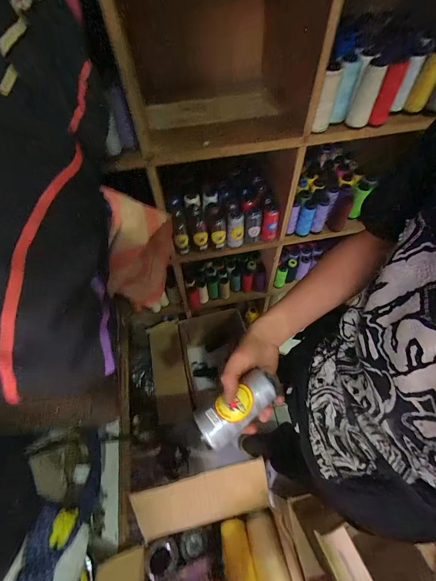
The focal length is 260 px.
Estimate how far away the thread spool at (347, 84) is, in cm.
54.1
